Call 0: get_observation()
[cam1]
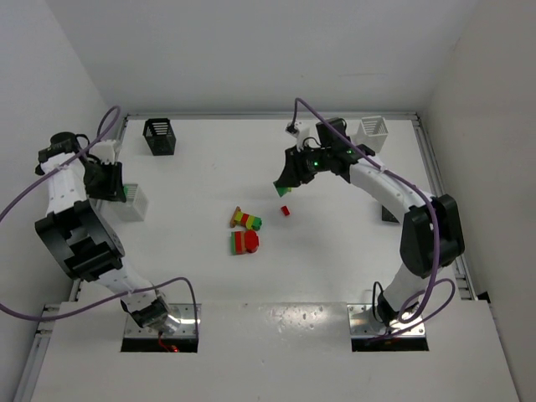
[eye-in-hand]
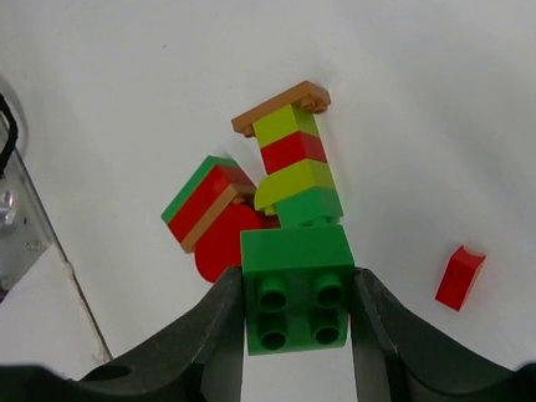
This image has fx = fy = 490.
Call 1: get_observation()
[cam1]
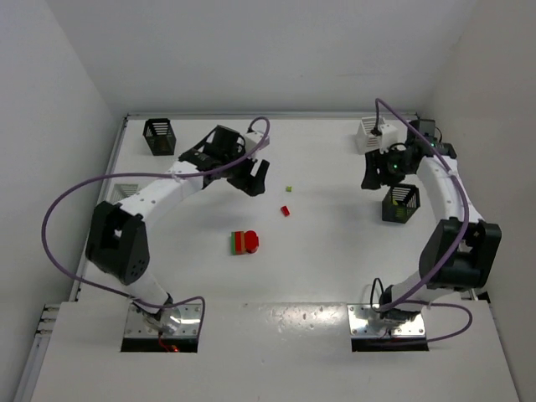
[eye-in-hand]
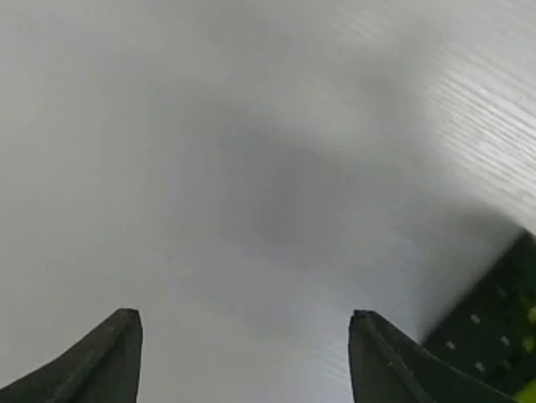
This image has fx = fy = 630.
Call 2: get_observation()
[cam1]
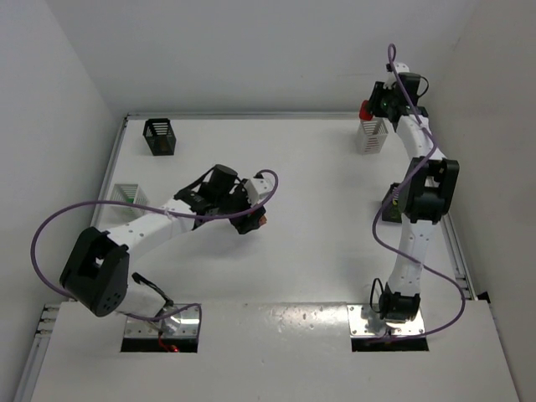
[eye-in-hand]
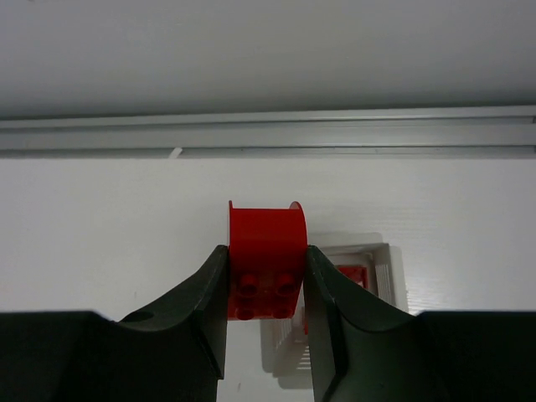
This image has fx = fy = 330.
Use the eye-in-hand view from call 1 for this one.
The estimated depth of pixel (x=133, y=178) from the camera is 12.3 in.
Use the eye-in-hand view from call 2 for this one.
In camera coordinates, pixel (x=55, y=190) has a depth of 14.6 in.
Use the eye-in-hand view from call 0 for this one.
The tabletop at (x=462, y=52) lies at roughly 11.5 in from the camera.
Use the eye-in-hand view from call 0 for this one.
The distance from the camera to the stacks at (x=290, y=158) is 12.5 in.
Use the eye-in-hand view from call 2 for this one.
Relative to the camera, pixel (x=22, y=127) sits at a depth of 15.4 in.
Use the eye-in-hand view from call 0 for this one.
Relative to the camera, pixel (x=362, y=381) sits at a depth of 4.7 in.
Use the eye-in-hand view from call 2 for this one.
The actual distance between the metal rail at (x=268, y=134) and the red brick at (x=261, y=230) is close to 8.5 in.
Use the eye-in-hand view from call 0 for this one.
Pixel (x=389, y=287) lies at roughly 12.2 in from the camera.
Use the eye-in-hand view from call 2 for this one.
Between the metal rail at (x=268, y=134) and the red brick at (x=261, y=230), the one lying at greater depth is the metal rail.
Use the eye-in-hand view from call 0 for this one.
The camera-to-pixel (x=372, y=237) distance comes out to 12.5 in.
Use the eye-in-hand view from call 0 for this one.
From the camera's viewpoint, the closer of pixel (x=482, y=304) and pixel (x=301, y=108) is pixel (x=482, y=304).
